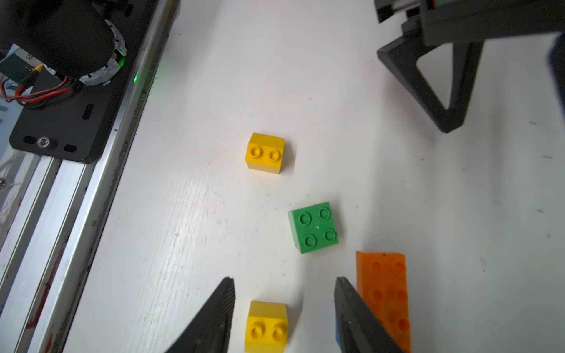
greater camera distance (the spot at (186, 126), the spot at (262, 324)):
The spot at (186, 126)
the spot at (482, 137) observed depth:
225 mm
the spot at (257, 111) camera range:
210 mm
